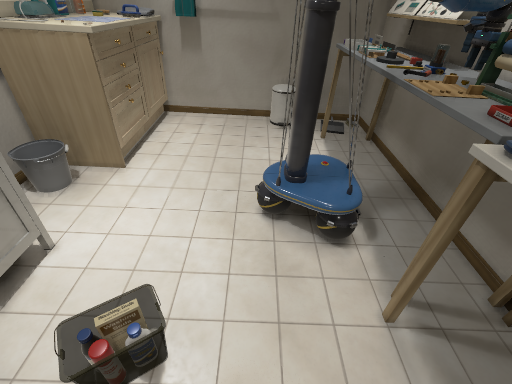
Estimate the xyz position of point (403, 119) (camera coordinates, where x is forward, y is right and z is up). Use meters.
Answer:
(2.097, 1.182, 0.581)

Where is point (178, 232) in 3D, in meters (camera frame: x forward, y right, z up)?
(1.470, -0.435, -0.228)

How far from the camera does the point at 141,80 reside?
219.3 centimetres

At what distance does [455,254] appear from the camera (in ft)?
4.716

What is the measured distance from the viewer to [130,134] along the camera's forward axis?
2.043 m

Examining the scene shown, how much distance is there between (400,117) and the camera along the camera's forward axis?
2142 mm

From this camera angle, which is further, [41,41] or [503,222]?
[41,41]

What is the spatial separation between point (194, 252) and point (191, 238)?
10.4 cm

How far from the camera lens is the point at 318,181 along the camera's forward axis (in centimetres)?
146.8

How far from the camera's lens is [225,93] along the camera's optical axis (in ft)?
9.426

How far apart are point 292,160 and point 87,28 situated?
52.96 inches

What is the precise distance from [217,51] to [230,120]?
2.232 ft

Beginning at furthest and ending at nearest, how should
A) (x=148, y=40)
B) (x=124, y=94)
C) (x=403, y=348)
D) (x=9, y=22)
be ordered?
1. (x=148, y=40)
2. (x=124, y=94)
3. (x=9, y=22)
4. (x=403, y=348)

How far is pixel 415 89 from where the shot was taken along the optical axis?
3.477 ft

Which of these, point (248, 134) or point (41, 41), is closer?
point (41, 41)

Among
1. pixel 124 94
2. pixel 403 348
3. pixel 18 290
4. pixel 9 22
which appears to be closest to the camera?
pixel 403 348

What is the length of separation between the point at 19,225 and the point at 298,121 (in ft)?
4.365

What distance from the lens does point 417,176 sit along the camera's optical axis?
1.887 meters

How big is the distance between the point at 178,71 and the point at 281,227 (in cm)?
213.3

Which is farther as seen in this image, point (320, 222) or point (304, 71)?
point (320, 222)

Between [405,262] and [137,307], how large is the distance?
1.283 metres

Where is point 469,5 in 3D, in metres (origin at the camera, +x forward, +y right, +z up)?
(0.902, 0.736, 0.643)

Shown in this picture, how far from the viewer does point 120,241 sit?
1396 mm
